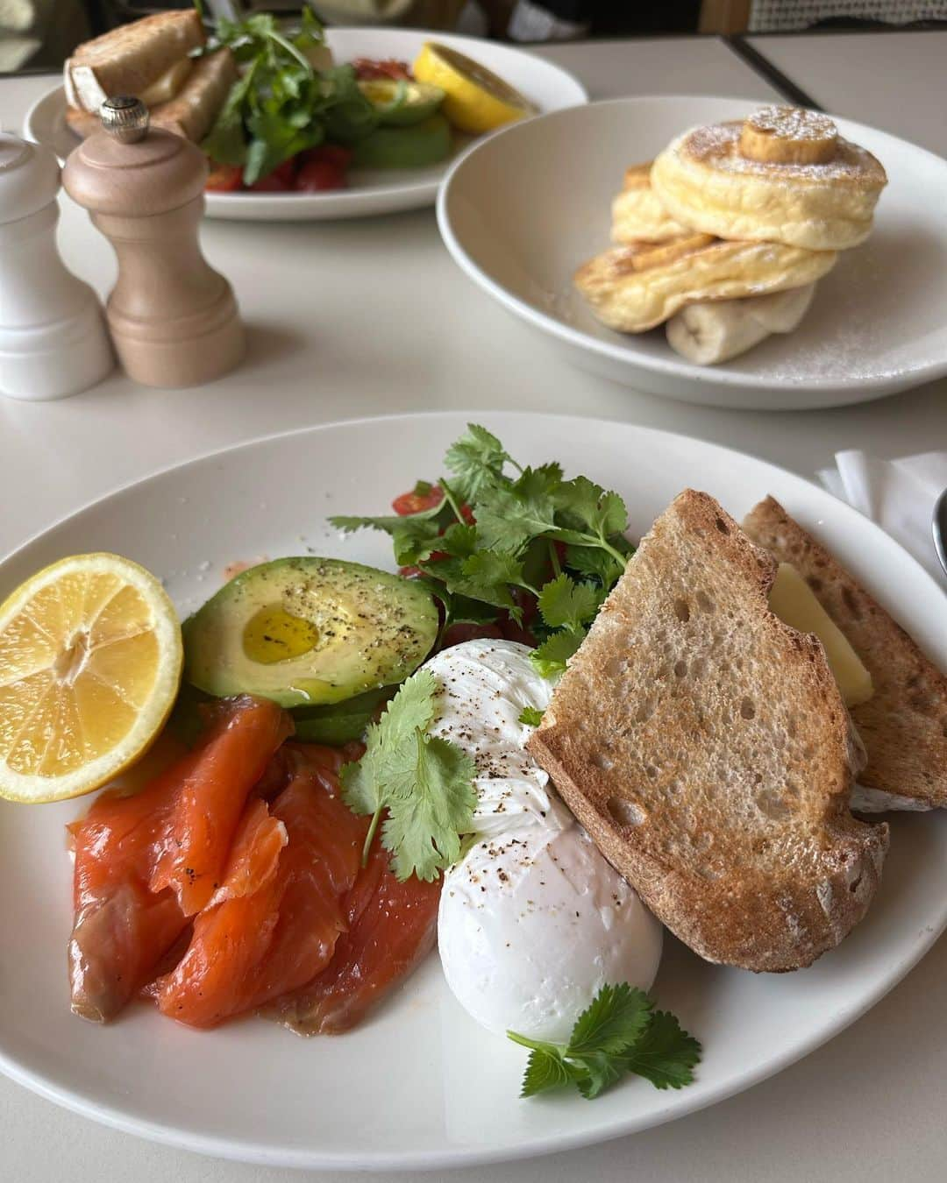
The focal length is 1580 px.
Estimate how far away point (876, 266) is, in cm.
62.6
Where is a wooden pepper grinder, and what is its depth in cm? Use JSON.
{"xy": [155, 249], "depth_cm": 55.9}
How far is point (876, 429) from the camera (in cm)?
57.4
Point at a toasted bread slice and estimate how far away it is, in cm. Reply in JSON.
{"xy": [714, 753], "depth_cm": 41.6}
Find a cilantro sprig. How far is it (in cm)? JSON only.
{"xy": [513, 544], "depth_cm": 46.9}
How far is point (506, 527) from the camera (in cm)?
47.3
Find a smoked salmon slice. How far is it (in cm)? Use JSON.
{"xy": [159, 855], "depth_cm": 41.5}
